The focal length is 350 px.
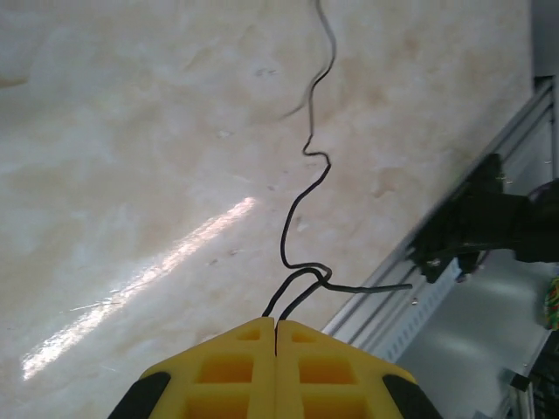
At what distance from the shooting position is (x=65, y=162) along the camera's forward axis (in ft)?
0.567

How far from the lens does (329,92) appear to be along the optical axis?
269 mm

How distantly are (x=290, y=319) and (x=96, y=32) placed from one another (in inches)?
9.27

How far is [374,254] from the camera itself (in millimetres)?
338

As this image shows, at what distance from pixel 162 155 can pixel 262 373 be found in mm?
163

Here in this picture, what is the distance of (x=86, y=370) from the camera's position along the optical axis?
196mm

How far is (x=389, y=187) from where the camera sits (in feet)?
1.099

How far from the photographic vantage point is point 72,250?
18.1cm

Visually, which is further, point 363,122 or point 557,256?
point 557,256

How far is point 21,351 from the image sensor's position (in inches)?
6.89

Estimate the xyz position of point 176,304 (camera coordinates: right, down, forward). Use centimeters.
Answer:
(-6.3, 5.9, 22.2)

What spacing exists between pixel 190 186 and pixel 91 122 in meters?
0.065

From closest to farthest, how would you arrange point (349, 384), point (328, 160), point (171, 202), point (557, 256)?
1. point (349, 384)
2. point (171, 202)
3. point (328, 160)
4. point (557, 256)

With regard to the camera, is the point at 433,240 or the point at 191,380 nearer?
the point at 191,380

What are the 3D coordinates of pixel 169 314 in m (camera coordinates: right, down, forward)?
(-0.067, 0.066, 0.220)

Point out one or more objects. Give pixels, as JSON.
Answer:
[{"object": "black cable", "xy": [297, 202]}]

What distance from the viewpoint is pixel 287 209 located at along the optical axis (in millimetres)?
264

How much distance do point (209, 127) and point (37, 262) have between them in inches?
4.73
